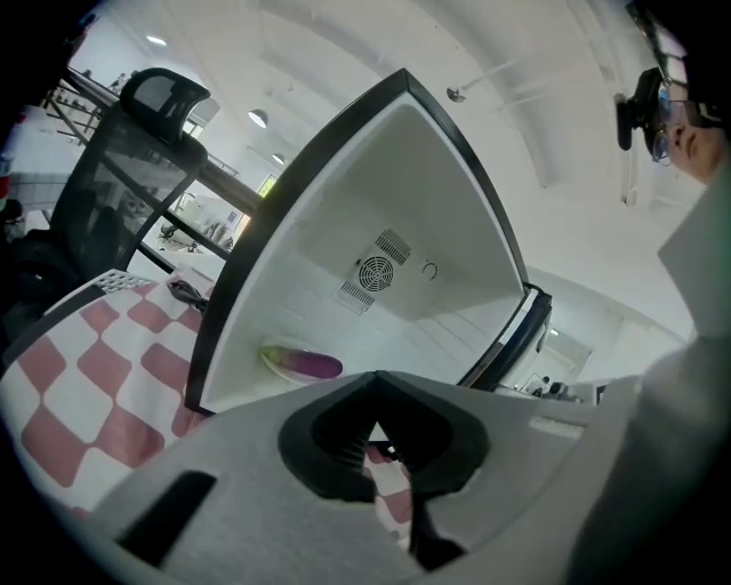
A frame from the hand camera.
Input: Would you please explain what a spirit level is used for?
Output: A spirit level is used to check whether a surface is perfectly horizontal or vertical.
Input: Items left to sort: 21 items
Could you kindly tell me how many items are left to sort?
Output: 21 items
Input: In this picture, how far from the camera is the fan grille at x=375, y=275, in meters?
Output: about 0.406 m
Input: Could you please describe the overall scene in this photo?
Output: A gripper is held in front of an open white box with a dark rim, which has a vent on its back wall and a purple and green vegetable-like item on a light dish inside. The box sits on a table with a red and white checked cloth, in a bright room with a white ceiling. A black office chair stands to the left, and part of a person wearing glasses is visible at the upper right.
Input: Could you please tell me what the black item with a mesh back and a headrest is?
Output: An office chair
